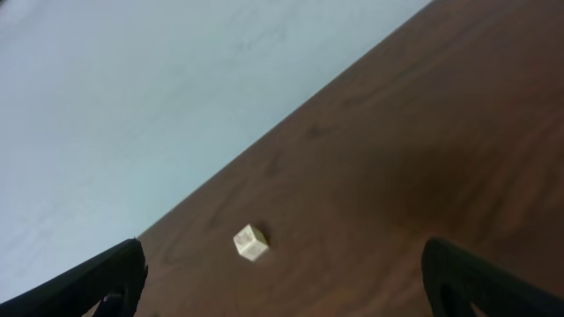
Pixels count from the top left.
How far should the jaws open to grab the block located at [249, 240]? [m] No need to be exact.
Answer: 0.04 meters
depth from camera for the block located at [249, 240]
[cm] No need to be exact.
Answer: 37 centimeters
